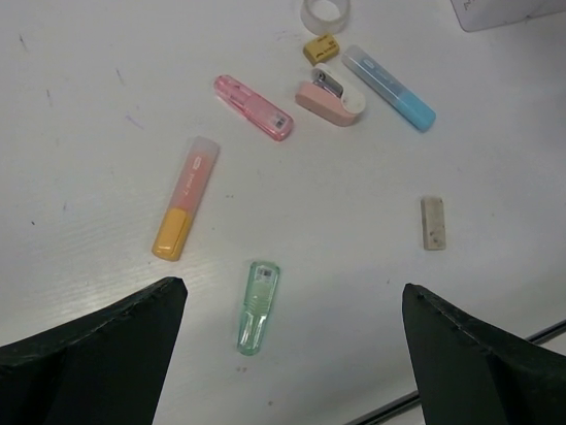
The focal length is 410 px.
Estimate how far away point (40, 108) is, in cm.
35.8
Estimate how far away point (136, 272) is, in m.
0.36
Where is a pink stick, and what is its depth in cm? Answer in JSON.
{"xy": [253, 107], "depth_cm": 38.9}
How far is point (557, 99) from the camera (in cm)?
48.4
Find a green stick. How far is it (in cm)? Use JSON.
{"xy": [258, 321], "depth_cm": 36.4}
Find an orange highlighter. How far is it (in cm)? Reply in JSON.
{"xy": [186, 197], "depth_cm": 36.3}
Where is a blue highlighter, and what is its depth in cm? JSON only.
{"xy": [390, 87], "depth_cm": 41.9}
